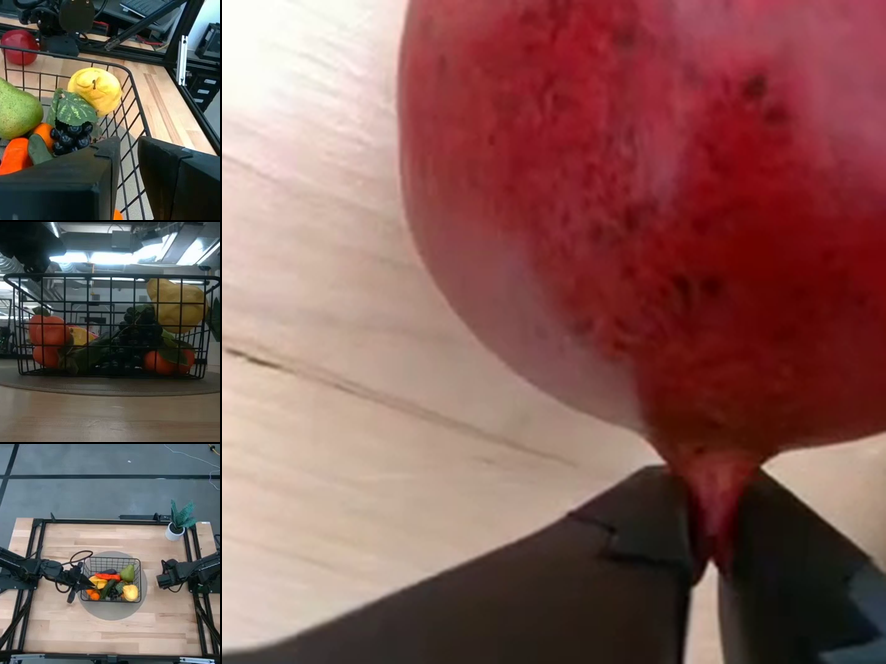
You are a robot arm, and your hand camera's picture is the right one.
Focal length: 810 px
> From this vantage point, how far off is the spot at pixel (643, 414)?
8.7 cm
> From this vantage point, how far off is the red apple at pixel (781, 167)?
7.0 cm
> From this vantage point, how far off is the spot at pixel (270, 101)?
11.5 cm
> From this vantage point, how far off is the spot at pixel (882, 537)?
15.3 cm
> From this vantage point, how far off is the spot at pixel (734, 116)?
7.0 cm
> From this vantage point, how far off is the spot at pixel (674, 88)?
7.1 cm
